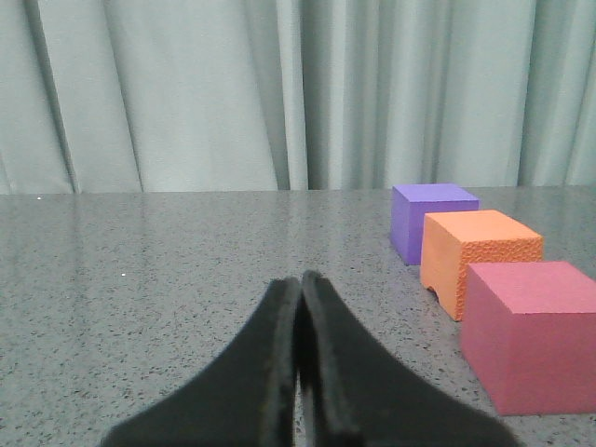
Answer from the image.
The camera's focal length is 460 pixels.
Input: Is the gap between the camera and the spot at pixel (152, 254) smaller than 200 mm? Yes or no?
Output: no
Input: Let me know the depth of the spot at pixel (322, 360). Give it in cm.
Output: The depth is 8 cm.
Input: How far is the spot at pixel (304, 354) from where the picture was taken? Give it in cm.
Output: About 11 cm from the camera.
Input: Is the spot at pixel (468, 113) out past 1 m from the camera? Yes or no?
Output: no
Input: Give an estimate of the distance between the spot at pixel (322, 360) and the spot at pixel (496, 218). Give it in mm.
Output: I'd say 307 mm.
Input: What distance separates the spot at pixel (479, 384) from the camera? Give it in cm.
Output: Close to 26 cm.
